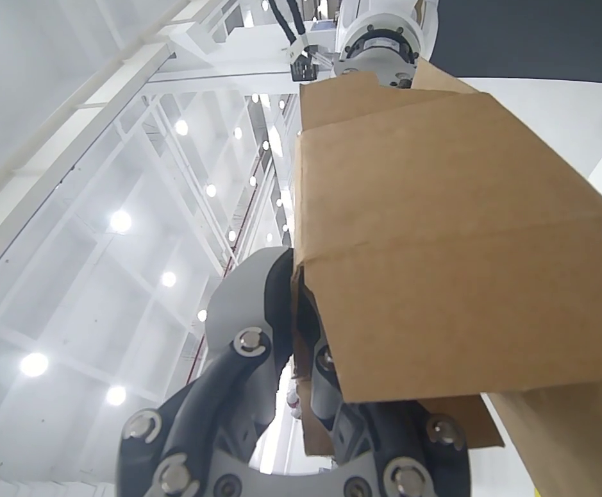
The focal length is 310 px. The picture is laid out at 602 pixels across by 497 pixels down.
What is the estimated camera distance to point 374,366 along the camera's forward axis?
6.8 centimetres

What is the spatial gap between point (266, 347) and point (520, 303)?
65 millimetres

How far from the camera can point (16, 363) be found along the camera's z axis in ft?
11.797

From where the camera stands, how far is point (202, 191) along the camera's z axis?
6.937 metres

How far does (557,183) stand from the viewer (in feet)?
0.286

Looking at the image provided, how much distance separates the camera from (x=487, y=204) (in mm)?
88

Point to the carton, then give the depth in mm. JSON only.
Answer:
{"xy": [456, 241], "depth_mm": 83}

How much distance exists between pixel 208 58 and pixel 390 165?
6.741m

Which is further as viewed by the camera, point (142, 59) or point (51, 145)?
point (142, 59)

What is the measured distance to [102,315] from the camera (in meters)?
4.763

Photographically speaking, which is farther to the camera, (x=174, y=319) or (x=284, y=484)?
(x=174, y=319)

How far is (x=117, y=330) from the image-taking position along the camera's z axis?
16.416ft

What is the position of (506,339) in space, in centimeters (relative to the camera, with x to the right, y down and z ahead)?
(4.5, 2.0, 6.6)

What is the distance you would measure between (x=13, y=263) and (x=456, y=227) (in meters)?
5.052

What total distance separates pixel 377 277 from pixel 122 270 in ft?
19.477

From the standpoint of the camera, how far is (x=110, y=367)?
484.4cm

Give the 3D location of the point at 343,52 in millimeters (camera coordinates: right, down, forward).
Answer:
(39, -182, 296)

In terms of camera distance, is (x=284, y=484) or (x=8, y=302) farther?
(x=8, y=302)
